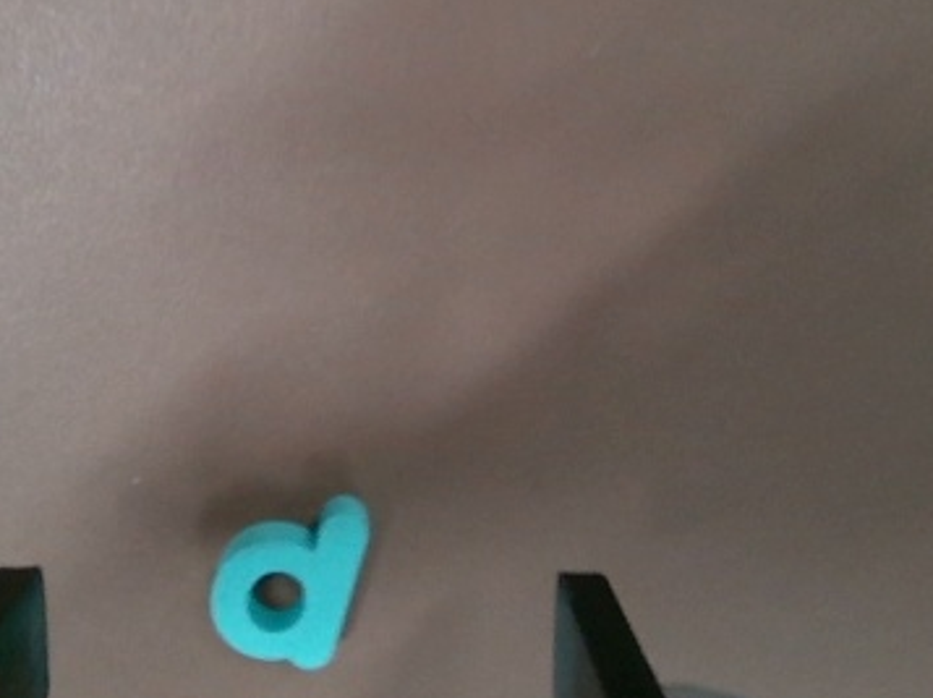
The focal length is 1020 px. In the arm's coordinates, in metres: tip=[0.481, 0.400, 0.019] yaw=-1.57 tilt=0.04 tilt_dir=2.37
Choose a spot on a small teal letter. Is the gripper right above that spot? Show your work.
Small teal letter: at (296, 633)
Going straight down, the gripper lands at: (315, 561)
Offset right in the image ≈ -0.004 m
Offset up in the image ≈ -0.014 m
Image right, in the arm's axes = (cos(yaw), sin(yaw)) = (cos(-1.57), sin(-1.57)) = (0.001, -1.000)
Image up, in the arm's axes = (-sin(yaw), cos(yaw)) = (1.000, 0.001)
Move = offset right · image right + offset up · image up = -0.004 · (0.001, -1.000) + (-0.014) · (1.000, 0.001) = (-0.014, 0.004) m
Target = tip + move = (0.481, 0.400) + (-0.014, 0.004) = (0.467, 0.404) m
Length of the move = √((-0.014)² + 0.004²) = 0.015 m
Lined up (within 0.02 m)? 0.015 < 0.02, so yes
